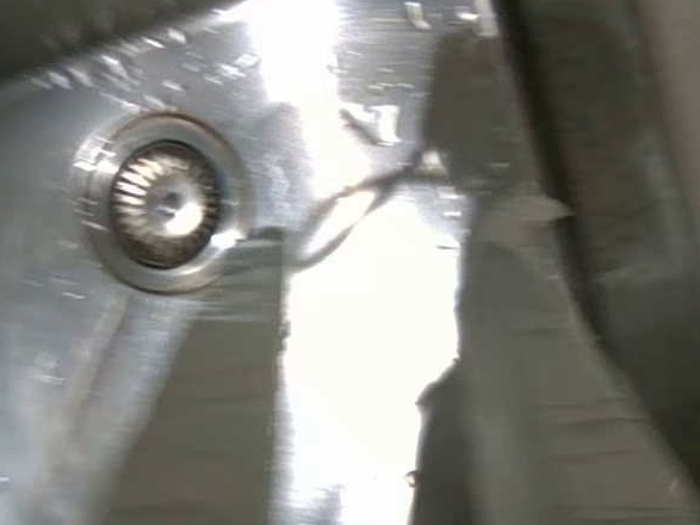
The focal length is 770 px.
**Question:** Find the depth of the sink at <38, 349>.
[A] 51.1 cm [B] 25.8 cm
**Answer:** A

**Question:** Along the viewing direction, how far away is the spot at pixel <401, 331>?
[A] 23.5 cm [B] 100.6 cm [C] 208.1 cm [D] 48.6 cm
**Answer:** D

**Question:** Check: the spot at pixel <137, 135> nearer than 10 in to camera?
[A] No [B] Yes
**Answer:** A

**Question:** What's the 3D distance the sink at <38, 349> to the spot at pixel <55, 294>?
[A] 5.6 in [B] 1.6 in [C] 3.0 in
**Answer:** B

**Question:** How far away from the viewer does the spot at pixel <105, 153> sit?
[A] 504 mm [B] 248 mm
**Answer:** A

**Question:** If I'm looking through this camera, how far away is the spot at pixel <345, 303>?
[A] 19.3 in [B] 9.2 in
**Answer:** A

